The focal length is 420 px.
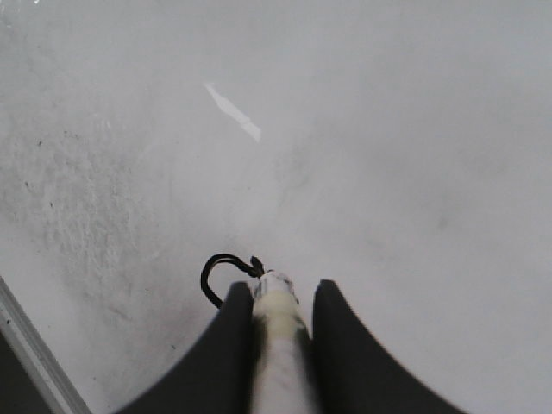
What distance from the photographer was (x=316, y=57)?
0.193 meters

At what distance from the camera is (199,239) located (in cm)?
21.4

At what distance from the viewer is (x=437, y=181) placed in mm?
170

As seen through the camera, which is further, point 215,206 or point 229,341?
point 215,206

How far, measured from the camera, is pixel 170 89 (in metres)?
0.225

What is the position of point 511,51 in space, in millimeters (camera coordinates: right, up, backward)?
(88, 56, -161)

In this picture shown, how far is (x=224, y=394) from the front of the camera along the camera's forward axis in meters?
0.071

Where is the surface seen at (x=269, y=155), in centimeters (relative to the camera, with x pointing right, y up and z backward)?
(-0.5, 2.0, -20.1)

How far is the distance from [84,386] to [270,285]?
13.9 centimetres

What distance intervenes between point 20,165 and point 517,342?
28.5 cm

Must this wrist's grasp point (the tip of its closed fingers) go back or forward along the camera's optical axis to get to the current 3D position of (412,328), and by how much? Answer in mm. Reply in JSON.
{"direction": "forward", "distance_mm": 54}

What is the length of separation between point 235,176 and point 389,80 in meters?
0.083

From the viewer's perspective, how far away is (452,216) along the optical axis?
0.168 m

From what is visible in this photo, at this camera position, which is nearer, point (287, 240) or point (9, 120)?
point (287, 240)

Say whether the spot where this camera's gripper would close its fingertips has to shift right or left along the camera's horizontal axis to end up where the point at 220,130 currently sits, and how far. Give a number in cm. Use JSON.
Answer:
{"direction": "left", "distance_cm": 3.0}

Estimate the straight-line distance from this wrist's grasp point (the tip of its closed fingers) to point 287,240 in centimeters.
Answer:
7.9

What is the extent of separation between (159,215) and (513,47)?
0.582 feet

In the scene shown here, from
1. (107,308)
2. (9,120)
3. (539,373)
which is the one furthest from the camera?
(9,120)

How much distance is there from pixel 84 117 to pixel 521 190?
0.228 metres

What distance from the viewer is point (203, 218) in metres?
0.214

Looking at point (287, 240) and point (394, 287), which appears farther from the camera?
point (287, 240)

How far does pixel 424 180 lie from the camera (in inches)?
6.78

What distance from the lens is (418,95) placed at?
0.174 metres

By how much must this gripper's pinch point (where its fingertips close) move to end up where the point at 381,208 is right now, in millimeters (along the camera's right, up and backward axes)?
(43, 27, -61)

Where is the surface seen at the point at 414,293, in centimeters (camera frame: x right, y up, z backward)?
(5.5, -3.9, -17.2)

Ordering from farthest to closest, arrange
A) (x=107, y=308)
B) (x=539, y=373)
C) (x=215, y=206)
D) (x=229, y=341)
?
(x=107, y=308) → (x=215, y=206) → (x=539, y=373) → (x=229, y=341)
